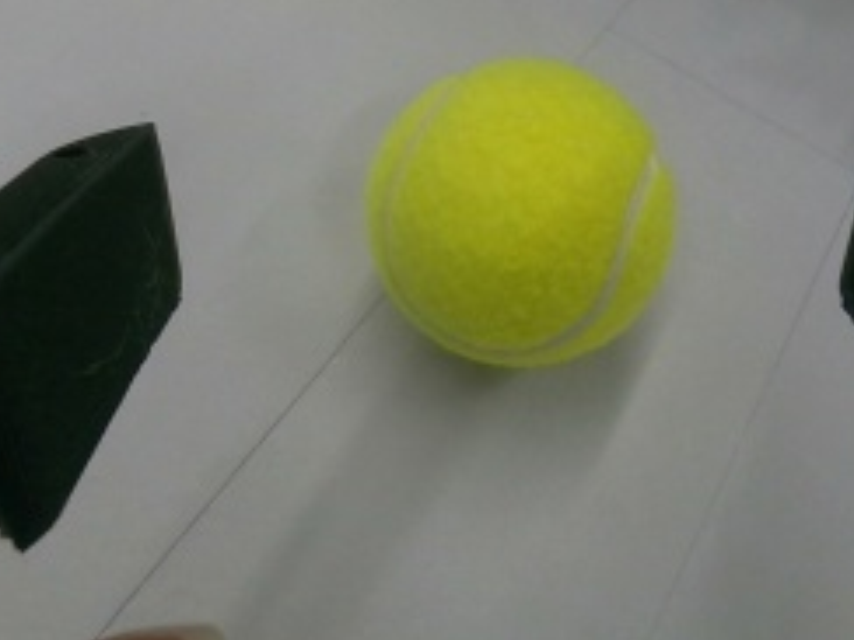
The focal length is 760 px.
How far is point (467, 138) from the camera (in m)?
0.141
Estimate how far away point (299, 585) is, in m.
0.151
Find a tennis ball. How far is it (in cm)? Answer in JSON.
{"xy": [519, 183], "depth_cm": 13.7}
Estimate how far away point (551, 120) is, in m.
0.142
